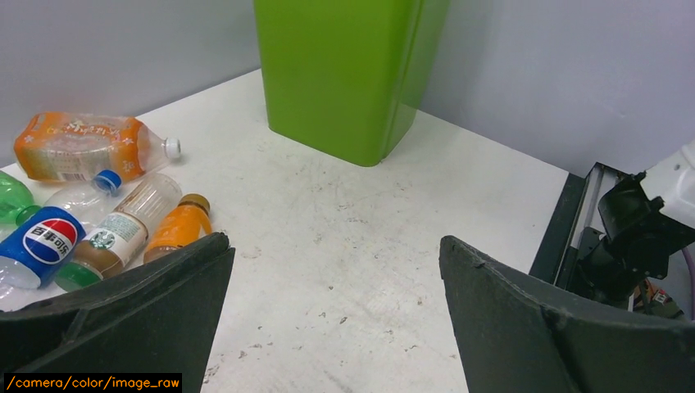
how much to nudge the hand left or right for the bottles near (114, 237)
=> Approximately 25.6 cm left.
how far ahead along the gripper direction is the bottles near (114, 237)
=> 13.3 cm in the pointing direction.
